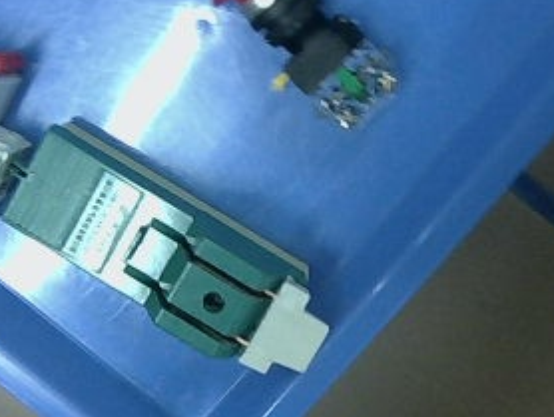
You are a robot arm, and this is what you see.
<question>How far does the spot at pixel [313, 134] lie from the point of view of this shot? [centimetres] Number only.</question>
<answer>37.2</answer>
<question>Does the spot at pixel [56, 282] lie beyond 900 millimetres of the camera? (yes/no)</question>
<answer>No</answer>
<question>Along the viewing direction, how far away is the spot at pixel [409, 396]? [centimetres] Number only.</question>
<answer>40.1</answer>
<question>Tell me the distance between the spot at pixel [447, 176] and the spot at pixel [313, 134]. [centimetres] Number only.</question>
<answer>5.6</answer>
